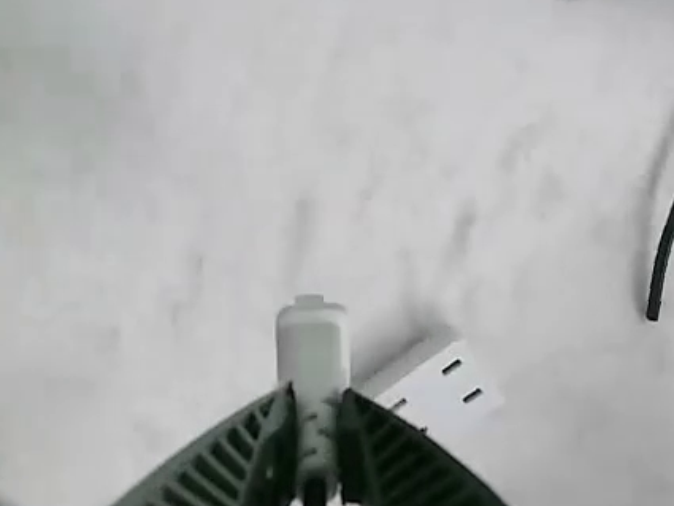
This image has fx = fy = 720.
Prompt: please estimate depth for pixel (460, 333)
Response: 0.245 metres.

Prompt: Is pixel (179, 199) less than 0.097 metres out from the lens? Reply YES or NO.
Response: NO.

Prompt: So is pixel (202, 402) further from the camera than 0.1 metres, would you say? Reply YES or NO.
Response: YES.

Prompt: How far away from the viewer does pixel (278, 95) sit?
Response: 0.228 metres.

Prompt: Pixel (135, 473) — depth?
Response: 0.243 metres.

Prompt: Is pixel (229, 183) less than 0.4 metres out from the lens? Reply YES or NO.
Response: YES.

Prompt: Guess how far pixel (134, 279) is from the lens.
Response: 0.233 metres.

